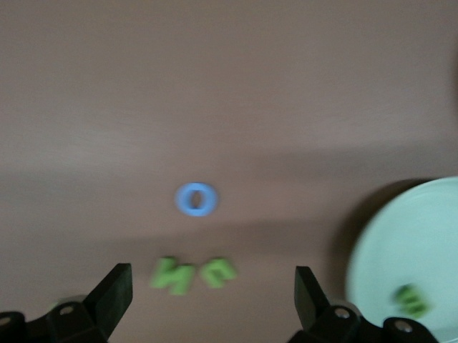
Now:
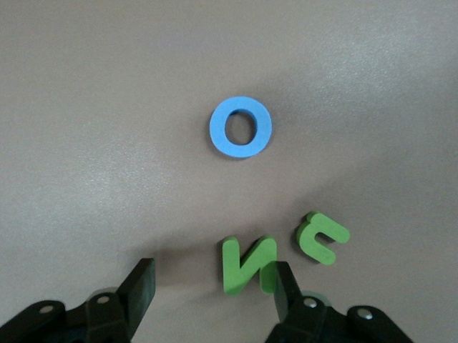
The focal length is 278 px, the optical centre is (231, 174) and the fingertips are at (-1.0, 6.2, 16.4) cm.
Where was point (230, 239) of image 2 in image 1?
[169, 257]
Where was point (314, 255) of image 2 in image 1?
[208, 280]
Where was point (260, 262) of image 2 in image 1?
[181, 276]
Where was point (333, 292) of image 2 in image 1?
[211, 304]
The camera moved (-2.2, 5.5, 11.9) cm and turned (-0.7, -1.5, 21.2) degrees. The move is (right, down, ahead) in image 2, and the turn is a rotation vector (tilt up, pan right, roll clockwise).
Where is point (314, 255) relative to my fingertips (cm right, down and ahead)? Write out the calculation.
Match in image 1: (208, 280)
Lens distortion: small
Corrected for the turn = (208, 280) rotated by (0.7, 1.5, -21.2) degrees = (254, 276)
Shift in x = 254 - 314 = -60 px
Pixels from centre = 254 - 231 = 23 px
Depth = (focal length * move right - pixels from centre * move ahead) / shift = (278 * (-2.2) - 23 * 11.9) / (-60) = (-611.6 - 273.7) / (-60) = -885.3 / (-60) = 14.8 cm
Right of the camera = (x - centre x) * depth / focal length = (314 - 231) * 14.8 / 278 = 4.4 cm
Down from the camera = (y - centre y) * depth / focal length = (255 - 174) * 14.8 / 278 = 4.3 cm
From the fingertips = (right, down, depth) - fingertips = (4.4, 4.3, 14.8) - (-1.0, 6.2, 16.4) = (5.4, -1.9, -1.6) cm
Is that point where the fingertips would close? no
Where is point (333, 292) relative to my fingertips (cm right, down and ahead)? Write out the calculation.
Match in image 1: (211, 304)
Lens distortion: small
Corrected for the turn = (211, 304) rotated by (0.7, 1.5, -21.2) degrees = (266, 297)
Shift in x = 266 - 333 = -67 px
Pixels from centre = 266 - 231 = 35 px
Depth = (focal length * move right - pixels from centre * move ahead) / shift = (278 * (-2.2) - 35 * 11.9) / (-67) = (-611.6 - 416.5) / (-67) = -1028.1 / (-67) = 15.3 cm
Right of the camera = (x - centre x) * depth / focal length = (333 - 231) * 15.3 / 278 = 5.6 cm
Down from the camera = (y - centre y) * depth / focal length = (292 - 174) * 15.3 / 278 = 6.5 cm
From the fingertips = (right, down, depth) - fingertips = (5.6, 6.5, 15.3) - (-1.0, 6.2, 16.4) = (6.6, 0.3, -1.1) cm
Is that point where the fingertips would close? no
